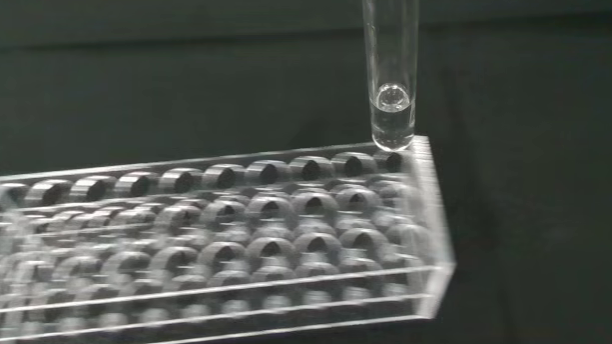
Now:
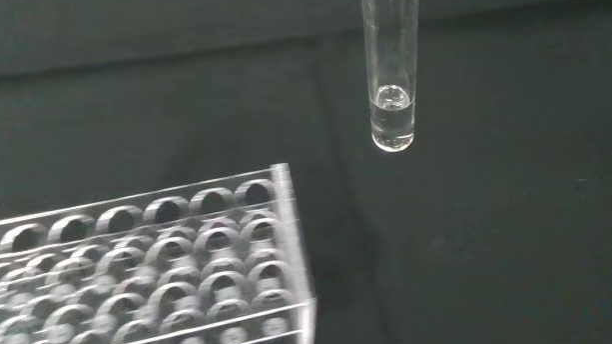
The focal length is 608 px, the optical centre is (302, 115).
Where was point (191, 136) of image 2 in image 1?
[320, 108]
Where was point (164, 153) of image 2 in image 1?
[294, 121]
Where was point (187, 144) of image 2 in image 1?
[316, 115]
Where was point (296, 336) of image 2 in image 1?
[422, 300]
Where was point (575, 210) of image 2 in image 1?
out of view
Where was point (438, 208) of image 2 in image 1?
[567, 199]
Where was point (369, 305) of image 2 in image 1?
[494, 284]
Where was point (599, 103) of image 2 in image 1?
out of view
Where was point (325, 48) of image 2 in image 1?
[453, 35]
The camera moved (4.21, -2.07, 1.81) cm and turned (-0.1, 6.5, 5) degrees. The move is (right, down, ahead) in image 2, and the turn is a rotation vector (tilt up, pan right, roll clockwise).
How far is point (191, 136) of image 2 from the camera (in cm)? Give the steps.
Same point in image 1: (320, 108)
Lens distortion: small
With the camera's turn undone = (320, 108) rotated by (0.1, -6.5, -5) degrees = (250, 108)
Disparity in x = 250 − 191 = 59 px
Pixels from centre = 250 − 302 = -52 px
Depth = (focal length × move right − pixels from centre × move ahead) / disparity = (608 × 4.21 − (-52) × 1.81) / 59 = (2559.68 − (-94.12)) / 59 = 2653.8 / 59 = 45.0 cm
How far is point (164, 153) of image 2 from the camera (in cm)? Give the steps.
Same point in image 1: (294, 121)
Lens distortion: small
With the camera's turn undone = (294, 121) rotated by (0.1, -6.5, -5) degrees = (225, 124)
Disparity in x = 225 − 164 = 61 px
Pixels from centre = 225 − 302 = -77 px
Depth = (focal length × move right − pixels from centre × move ahead) / disparity = (608 × 4.21 − (-77) × 1.81) / 61 = (2559.68 − (-139.37)) / 61 = 2699.05 / 61 = 44.2 cm
